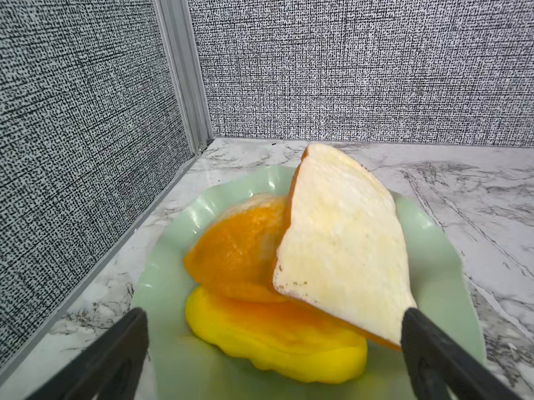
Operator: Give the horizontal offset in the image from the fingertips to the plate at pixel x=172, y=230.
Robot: 82 mm to the left
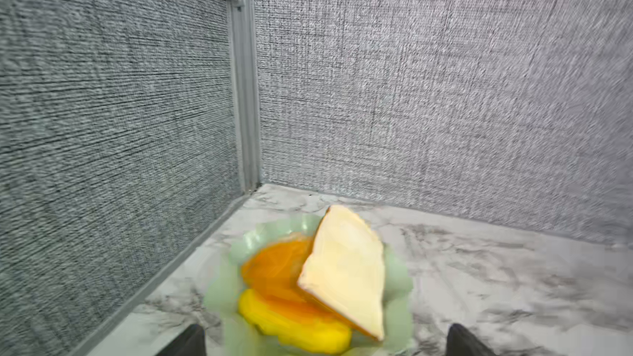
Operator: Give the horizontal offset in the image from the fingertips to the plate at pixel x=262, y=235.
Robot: 81 mm to the left
